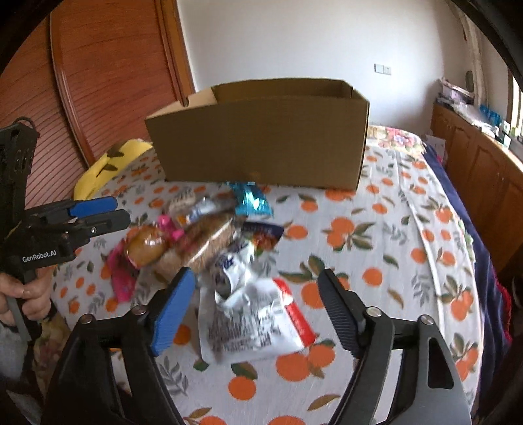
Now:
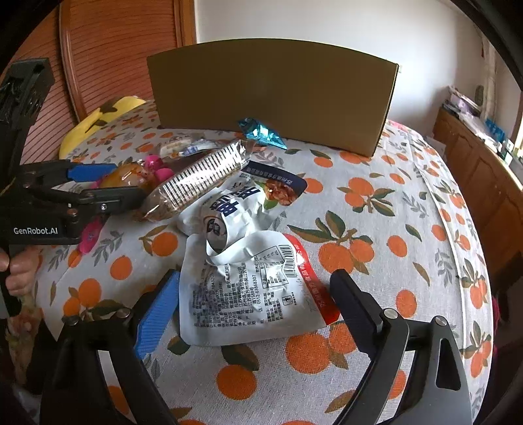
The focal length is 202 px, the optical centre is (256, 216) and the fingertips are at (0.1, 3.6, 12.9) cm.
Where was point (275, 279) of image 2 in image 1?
[265, 317]
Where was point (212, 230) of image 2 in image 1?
[220, 281]
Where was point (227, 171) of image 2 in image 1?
[225, 238]
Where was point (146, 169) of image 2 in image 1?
[162, 231]
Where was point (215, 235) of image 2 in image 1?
[223, 284]
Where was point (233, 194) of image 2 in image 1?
[229, 250]
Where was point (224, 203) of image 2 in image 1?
[224, 259]
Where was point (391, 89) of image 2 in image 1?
[364, 127]
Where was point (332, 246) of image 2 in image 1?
[313, 284]
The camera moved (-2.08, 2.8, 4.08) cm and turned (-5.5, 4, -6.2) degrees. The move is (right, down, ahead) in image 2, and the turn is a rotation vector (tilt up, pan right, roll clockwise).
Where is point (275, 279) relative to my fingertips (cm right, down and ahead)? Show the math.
In image 1: (265, 317)
Lens distortion: small
Without the rotation = (265, 317) rotated by (5.5, -4, 6.2) degrees = (241, 294)
Shift in x = 241 - 275 = -34 px
Pixels from centre = 241 - 256 = -15 px
Depth = (focal length · move right - pixels from centre · move ahead) / shift = (202 · (-2.08) - (-15) · 4.08) / (-34) = (-420.16 - (-61.2)) / (-34) = -358.96 / (-34) = 10.6 cm
Right of the camera ≈ 1.1 cm
Down from the camera ≈ 3.5 cm
From the fingertips = (right, down, depth) - fingertips = (1.1, 3.5, 10.6) - (0.1, 3.6, 12.9) = (1.0, -0.1, -2.3) cm
Would closing now pinch that exact spot? yes
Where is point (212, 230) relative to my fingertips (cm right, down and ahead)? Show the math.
In image 1: (220, 281)
Lens distortion: too large to triangulate
Estimated depth ≈ 12.5 cm
Right of the camera = (x - centre x) · depth / focal length = (212 - 256) · 12.5 / 202 = -2.7 cm
Down from the camera = (y - centre y) · depth / focal length = (230 - 216) · 12.5 / 202 = 0.9 cm
From the fingertips = (right, down, depth) - fingertips = (-2.7, 0.9, 12.5) - (0.1, 3.6, 12.9) = (-2.8, -2.7, -0.4) cm
Would closing now pinch that exact spot? no
